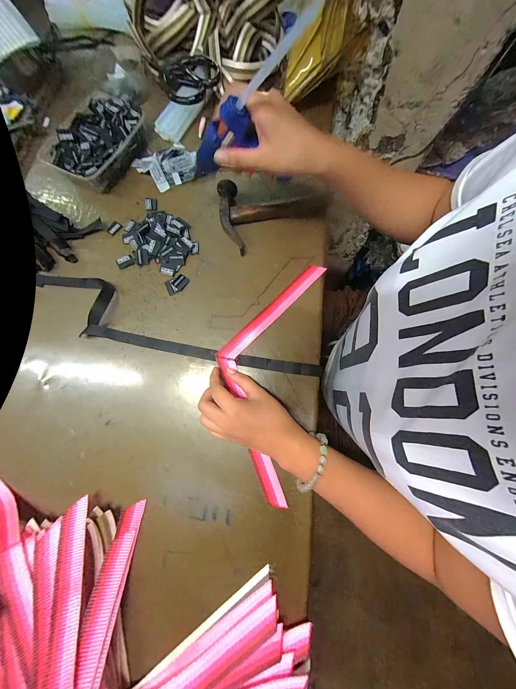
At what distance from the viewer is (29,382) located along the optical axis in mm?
310

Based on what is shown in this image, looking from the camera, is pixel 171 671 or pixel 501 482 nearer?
pixel 501 482

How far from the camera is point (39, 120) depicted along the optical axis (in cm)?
42.3

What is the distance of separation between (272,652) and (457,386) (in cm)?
33.2

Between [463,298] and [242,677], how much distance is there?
41.6 cm

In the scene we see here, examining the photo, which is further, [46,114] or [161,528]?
[46,114]

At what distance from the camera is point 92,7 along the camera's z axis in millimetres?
477

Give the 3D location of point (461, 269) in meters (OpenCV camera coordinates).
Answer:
(0.156, -0.058, 0.167)

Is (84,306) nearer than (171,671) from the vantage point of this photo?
No

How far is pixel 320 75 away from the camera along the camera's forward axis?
0.37 metres

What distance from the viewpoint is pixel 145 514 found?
10.82 inches

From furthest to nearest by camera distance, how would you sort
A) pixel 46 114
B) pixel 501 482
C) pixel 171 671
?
pixel 46 114, pixel 171 671, pixel 501 482

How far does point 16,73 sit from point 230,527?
83.8 cm

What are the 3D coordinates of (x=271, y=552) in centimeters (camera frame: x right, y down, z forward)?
(1.6, 25.4, 26.7)

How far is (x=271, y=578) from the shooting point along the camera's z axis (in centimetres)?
25.7

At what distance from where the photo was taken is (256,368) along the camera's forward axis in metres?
0.31

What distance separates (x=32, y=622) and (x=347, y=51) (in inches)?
32.51

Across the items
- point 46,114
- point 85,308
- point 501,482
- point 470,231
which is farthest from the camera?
point 46,114

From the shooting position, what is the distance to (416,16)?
291 mm

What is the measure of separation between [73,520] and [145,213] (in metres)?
0.45

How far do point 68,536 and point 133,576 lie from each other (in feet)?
0.29

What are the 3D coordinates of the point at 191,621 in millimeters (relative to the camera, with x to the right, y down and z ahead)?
(-76, 318, 251)

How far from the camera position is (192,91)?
0.39 meters
